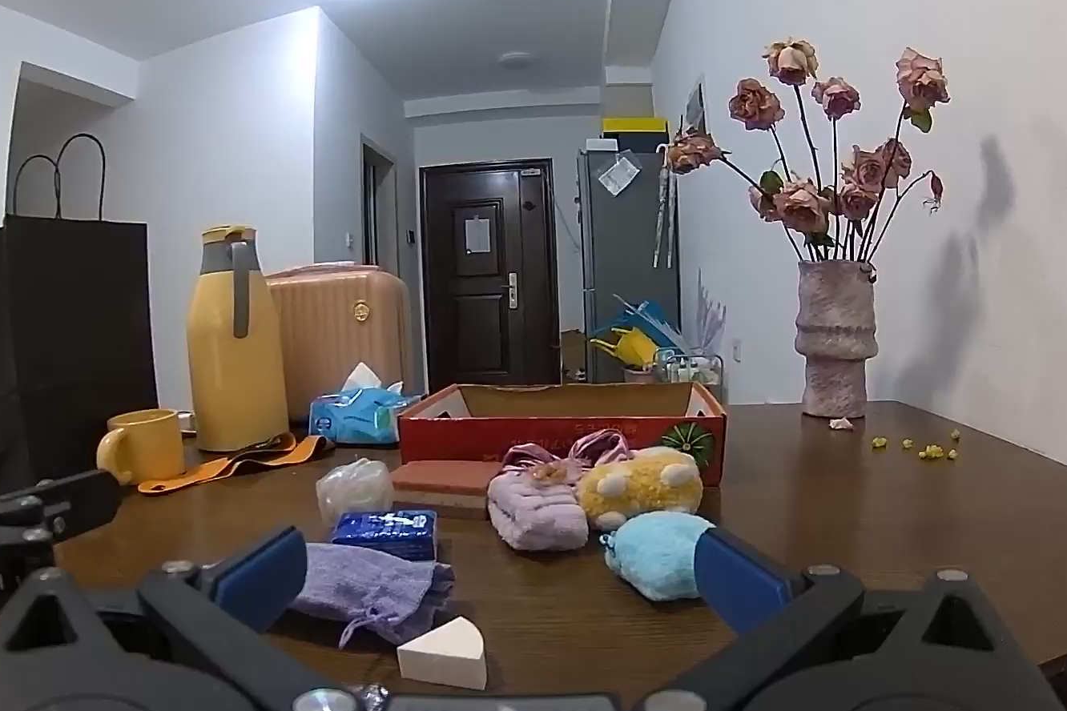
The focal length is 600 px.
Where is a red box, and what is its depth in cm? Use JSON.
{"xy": [454, 433], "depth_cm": 58.4}
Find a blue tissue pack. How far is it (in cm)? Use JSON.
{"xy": [405, 534], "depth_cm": 40.7}
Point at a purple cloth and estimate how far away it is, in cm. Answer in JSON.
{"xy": [530, 512], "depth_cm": 41.2}
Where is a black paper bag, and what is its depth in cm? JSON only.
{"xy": [58, 350], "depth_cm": 53.4}
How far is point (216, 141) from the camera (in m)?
2.936
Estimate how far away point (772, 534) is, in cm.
42.4
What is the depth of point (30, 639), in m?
0.059
